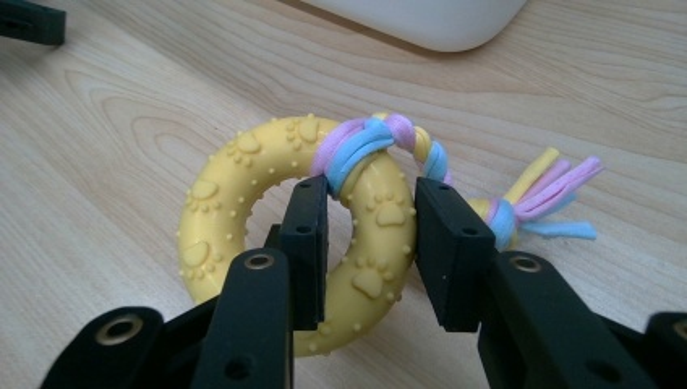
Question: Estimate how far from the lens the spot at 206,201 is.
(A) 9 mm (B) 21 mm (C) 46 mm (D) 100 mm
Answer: D

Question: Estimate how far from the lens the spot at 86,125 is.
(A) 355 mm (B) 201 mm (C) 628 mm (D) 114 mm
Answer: B

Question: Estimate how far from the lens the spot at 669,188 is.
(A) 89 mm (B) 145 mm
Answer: B

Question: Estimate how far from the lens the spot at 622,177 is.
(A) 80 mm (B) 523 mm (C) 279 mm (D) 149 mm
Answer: D

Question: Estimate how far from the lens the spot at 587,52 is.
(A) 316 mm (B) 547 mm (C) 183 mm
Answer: C

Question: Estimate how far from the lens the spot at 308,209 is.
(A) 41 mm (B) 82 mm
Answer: B

